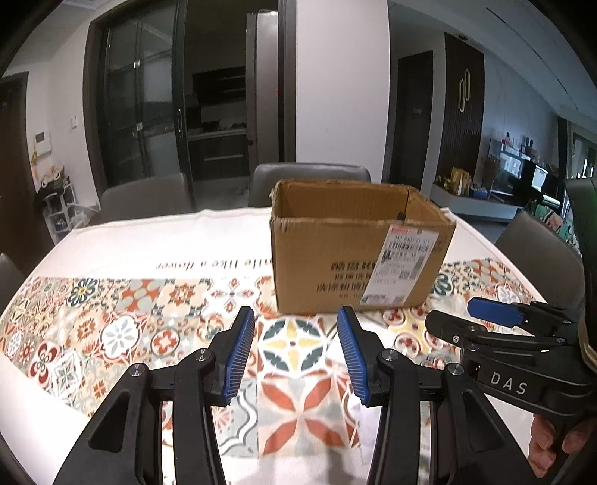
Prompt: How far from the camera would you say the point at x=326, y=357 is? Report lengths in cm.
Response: 26.3 cm

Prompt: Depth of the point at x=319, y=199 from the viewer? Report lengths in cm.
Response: 36.8 cm

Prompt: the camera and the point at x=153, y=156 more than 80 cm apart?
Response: Yes

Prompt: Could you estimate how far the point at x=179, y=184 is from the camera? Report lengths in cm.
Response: 62.3 cm

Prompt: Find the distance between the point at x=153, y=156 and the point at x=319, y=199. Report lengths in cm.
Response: 153.4 cm

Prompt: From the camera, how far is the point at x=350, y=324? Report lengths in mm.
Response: 101 mm

